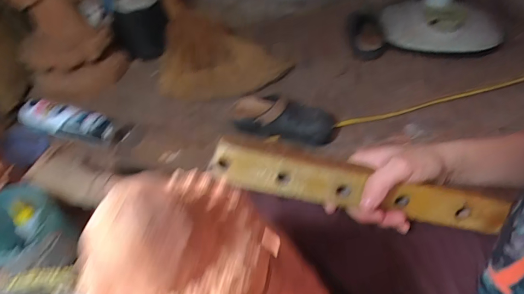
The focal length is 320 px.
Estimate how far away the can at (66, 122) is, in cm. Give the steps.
Endpoints: (19, 110), (113, 131)
True size ≈ 21.1 cm
Size in the image = √((113 - 19)² + (131 - 110)²) = 96 px
Depth = focal length · true size / size in the image = 320 · 21.1 / 96 = 70.3 cm
